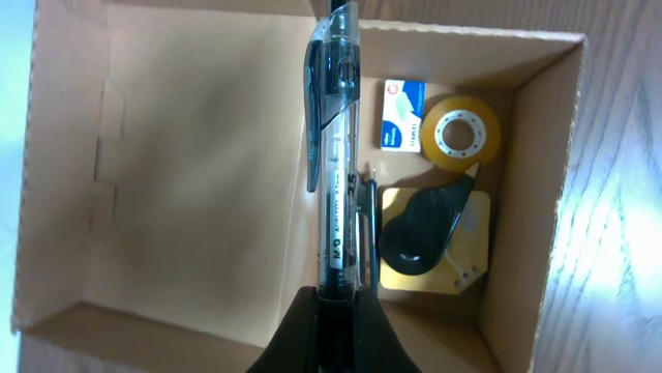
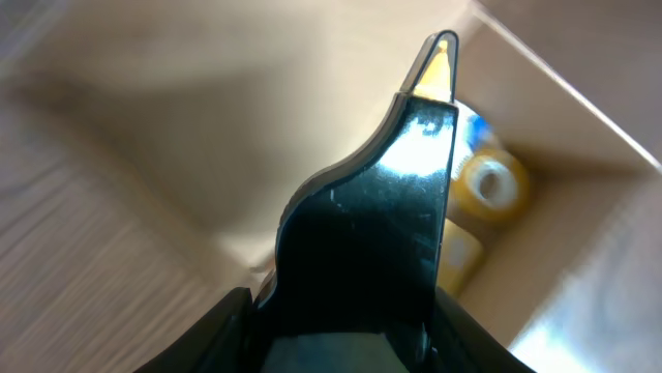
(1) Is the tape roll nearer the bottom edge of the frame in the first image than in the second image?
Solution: no
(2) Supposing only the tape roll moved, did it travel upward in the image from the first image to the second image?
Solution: no
